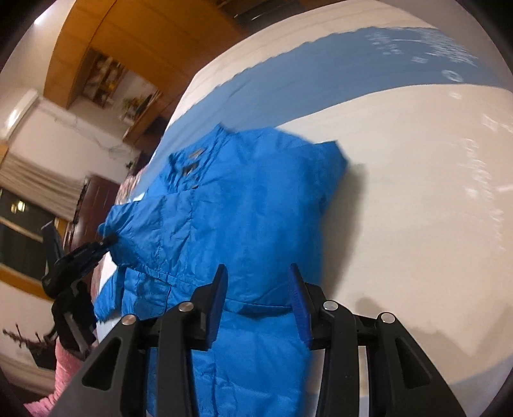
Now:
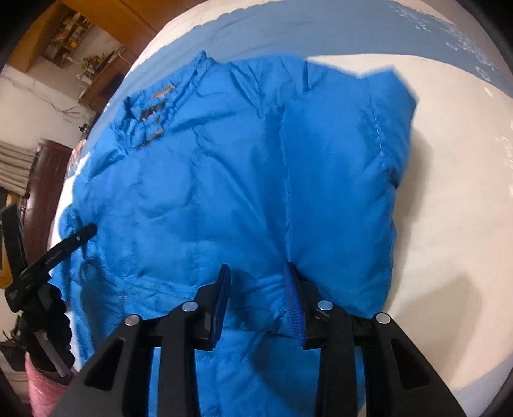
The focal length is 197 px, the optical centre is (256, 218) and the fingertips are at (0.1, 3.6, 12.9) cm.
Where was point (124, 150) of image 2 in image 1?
[172, 196]
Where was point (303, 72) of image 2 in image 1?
[276, 142]
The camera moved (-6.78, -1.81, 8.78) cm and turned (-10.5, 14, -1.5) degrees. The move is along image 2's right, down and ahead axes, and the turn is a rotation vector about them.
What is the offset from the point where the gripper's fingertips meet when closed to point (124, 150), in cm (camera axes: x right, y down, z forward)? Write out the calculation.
Match in image 1: (172, 196)
Lens distortion: too large to triangulate
Depth ≈ 21.2 cm
Right of the camera ≈ -17.9 cm
Down from the camera ≈ -9.2 cm
Offset = (right, down, depth) − fingertips = (-17.9, -9.2, 21.2) − (0.1, 3.6, 12.9) = (-18.0, -12.8, 8.3) cm
Would the fingertips close on that exact spot? no
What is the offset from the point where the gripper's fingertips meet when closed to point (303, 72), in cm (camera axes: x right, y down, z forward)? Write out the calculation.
Match in image 1: (276, 142)
Lens distortion: too large to triangulate
Depth ≈ 12.9 cm
Right of the camera ≈ 3.9 cm
Down from the camera ≈ -12.3 cm
Offset = (right, down, depth) − fingertips = (3.9, -12.3, 12.9) − (0.1, 3.6, 12.9) = (3.8, -15.9, 0.0) cm
Would the fingertips close on that exact spot? no
